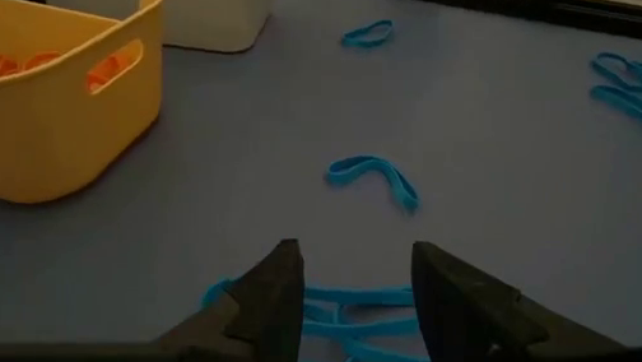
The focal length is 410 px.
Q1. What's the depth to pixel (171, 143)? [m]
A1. 0.267 m.

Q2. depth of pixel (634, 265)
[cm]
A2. 22.5 cm.

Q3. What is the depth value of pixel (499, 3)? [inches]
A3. 20.1 in.

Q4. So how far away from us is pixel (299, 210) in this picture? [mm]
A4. 233 mm.

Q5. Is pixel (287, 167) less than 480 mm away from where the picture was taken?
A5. Yes.

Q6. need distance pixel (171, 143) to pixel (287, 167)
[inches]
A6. 3.0 in.

